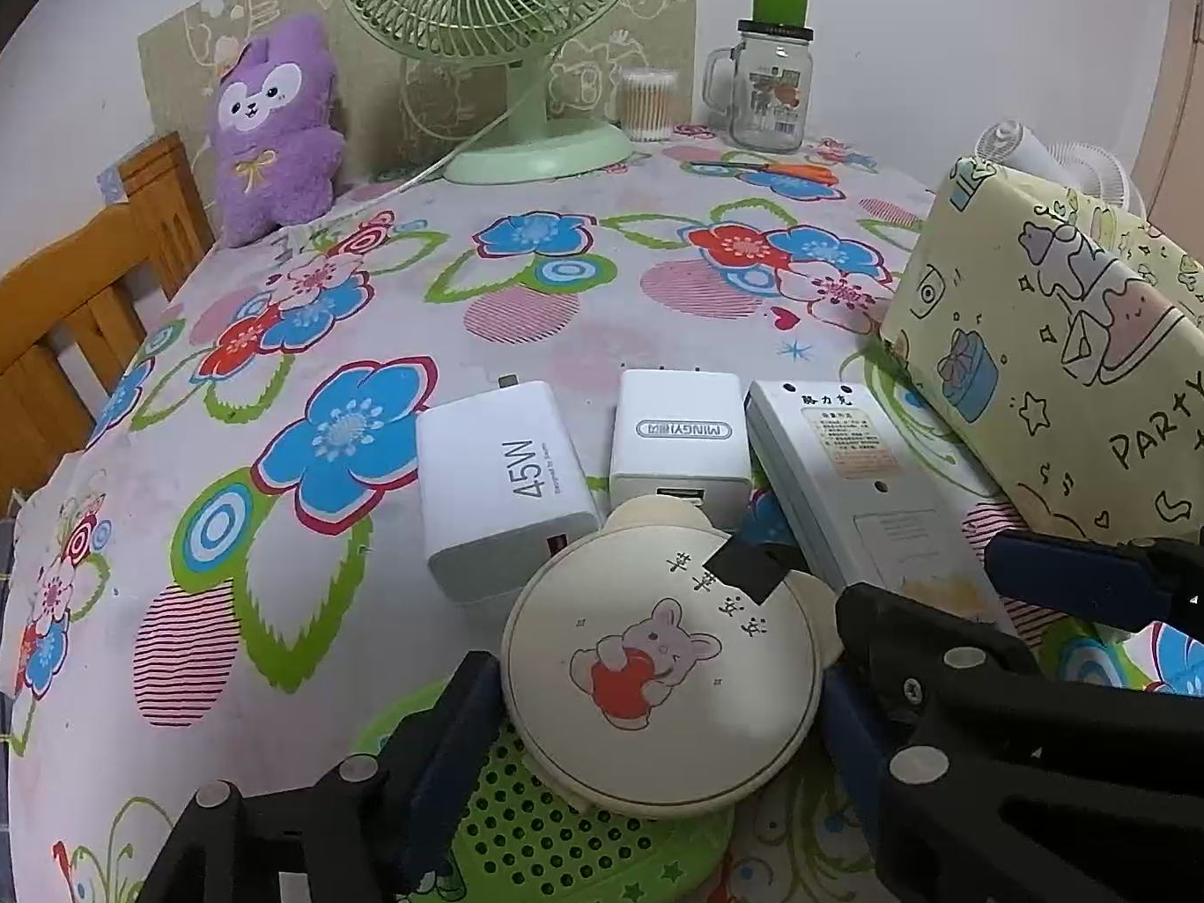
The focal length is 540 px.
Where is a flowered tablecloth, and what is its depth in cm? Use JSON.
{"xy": [609, 329], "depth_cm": 22.3}
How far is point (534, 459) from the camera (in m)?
0.144
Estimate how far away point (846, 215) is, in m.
0.332
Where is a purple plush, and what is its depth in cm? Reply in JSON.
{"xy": [278, 136], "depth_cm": 28.5}
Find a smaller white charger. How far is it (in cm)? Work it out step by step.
Pixel: (679, 444)
Edges: (612, 440), (748, 454)
Size in pixels = √((748 − 612)² + (454 − 440)²) = 137 px
Physical size ≈ 3.8 cm
Distance = focal length × physical size ÷ size in pixels = 540 × 3.8 ÷ 137 = 15.0 cm
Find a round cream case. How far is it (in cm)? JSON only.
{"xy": [661, 682], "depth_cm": 11.3}
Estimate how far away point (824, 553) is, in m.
0.137
